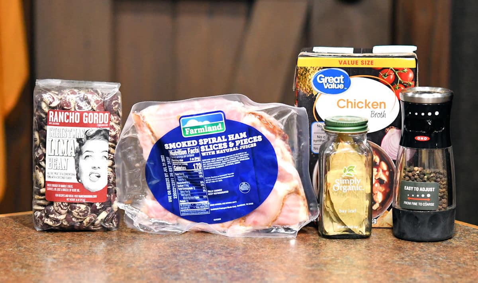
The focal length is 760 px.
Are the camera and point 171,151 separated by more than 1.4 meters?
no

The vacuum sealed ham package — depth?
0.750 meters

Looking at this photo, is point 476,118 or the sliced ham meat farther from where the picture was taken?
point 476,118

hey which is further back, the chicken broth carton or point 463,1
point 463,1

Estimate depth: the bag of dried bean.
0.745 meters

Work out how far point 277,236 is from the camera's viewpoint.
0.747 meters

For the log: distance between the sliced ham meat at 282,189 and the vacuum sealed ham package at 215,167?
0.070 meters

